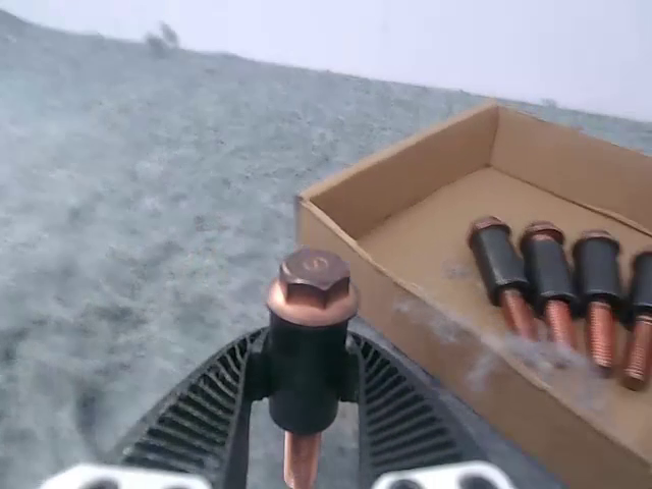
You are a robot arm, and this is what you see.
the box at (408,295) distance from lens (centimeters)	15.6
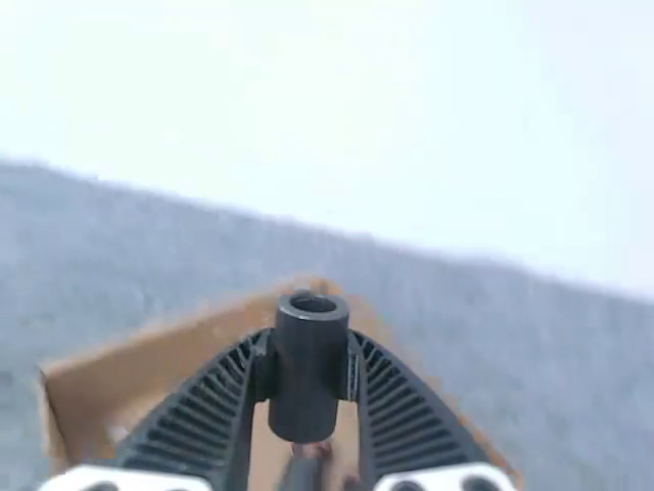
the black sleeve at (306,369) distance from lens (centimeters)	11.2
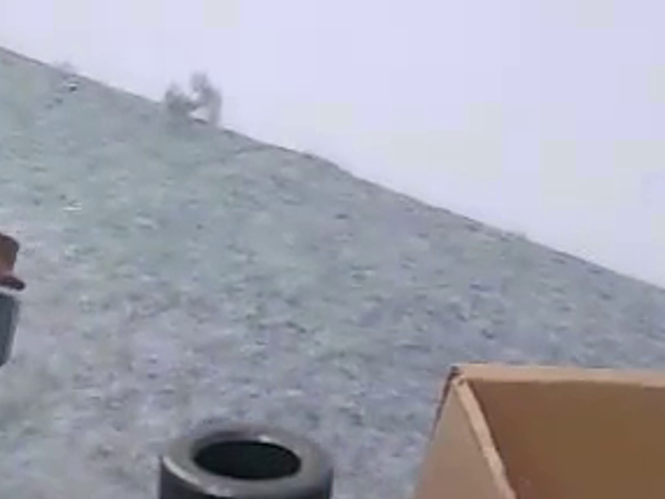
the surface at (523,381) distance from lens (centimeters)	23.2
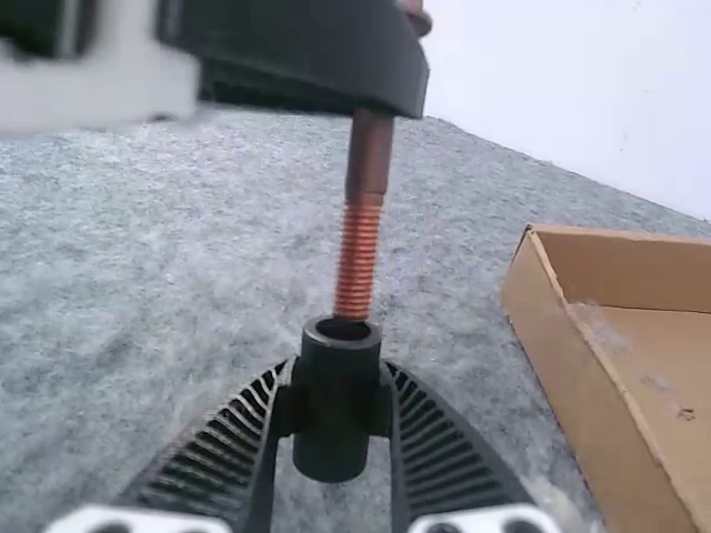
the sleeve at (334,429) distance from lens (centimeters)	11.1
